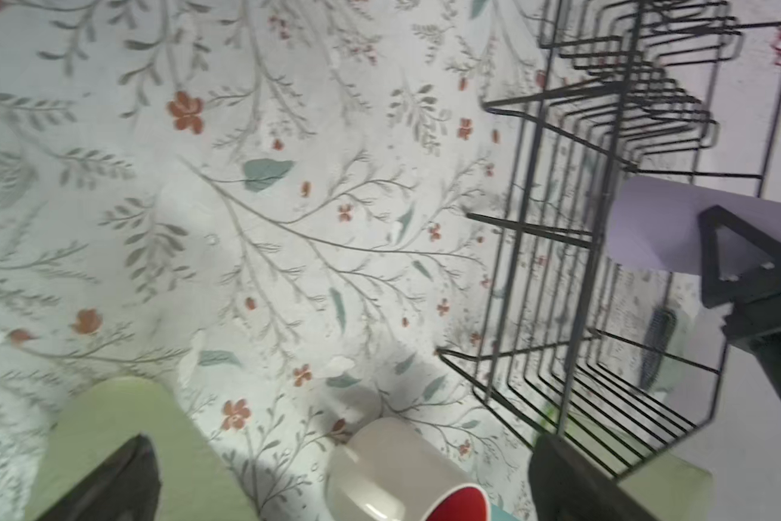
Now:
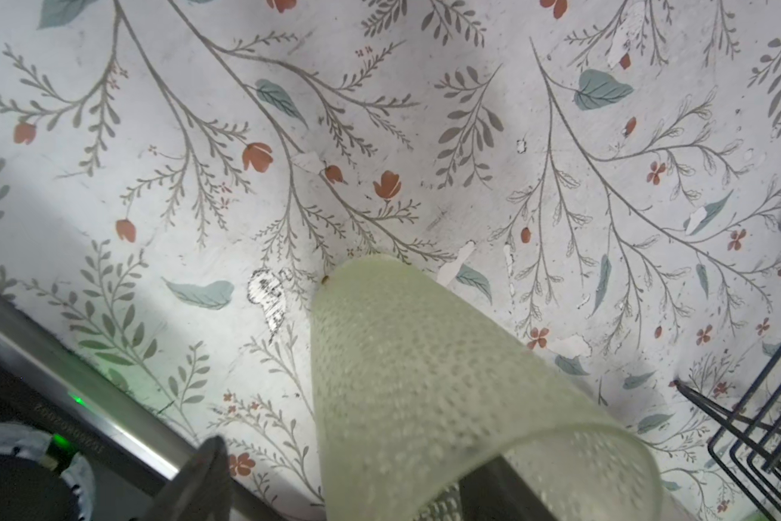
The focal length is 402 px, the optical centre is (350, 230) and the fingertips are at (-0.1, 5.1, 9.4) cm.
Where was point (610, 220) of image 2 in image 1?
[322, 261]
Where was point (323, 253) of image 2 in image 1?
[41, 407]
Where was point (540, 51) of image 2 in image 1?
[194, 163]
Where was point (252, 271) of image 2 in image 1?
out of view
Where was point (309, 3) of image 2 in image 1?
out of view
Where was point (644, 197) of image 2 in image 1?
[344, 233]
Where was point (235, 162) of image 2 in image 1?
out of view
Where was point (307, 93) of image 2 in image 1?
out of view
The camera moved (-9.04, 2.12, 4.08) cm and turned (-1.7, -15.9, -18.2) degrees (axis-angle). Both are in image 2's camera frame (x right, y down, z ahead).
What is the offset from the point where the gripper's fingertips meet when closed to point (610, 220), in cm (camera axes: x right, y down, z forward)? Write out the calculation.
In image 1: (322, 261)
Lens distortion: small
Without the rotation = (322, 261) rotated by (1.7, 15.9, 18.2) degrees = (426, 257)
Shift in x = 426 - 610 = -184 px
Pixels from centre = 426 - 350 = 76 px
Depth = (focal length · move right - pixels from centre · move ahead) / shift = (402 · (-9.04) - 76 · 4.08) / (-184) = (-3634.08 - 310.08) / (-184) = -3944.16 / (-184) = 21.4 cm
Right of the camera ≈ 14.0 cm
Down from the camera ≈ -0.5 cm
Offset = (right, down, depth) - fingertips = (14.0, -0.5, 21.4) - (-0.1, 5.1, 9.4) = (14.1, -5.6, 12.0) cm
Between the fingers? no
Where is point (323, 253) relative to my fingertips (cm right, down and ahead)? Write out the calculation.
In image 1: (41, 407)
Lens distortion: small
Without the rotation = (41, 407) rotated by (1.7, 15.9, 18.2) degrees = (161, 295)
Shift in x = 161 - 323 = -162 px
Pixels from centre = 161 - 350 = -189 px
Depth = (focal length · move right - pixels from centre · move ahead) / shift = (402 · (-9.04) - (-189) · 4.08) / (-162) = (-3634.08 - (-771.12)) / (-162) = -2862.96 / (-162) = 17.7 cm
Right of the camera = (x - centre x) · depth / focal length = (323 - 350) · 17.7 / 402 = -1.2 cm
Down from the camera = (y - centre y) · depth / focal length = (253 - 230) · 17.7 / 402 = 1.0 cm
Offset = (right, down, depth) - fingertips = (-1.2, 1.0, 17.7) - (-0.1, 5.1, 9.4) = (-1.1, -4.1, 8.3) cm
Between the fingers? no
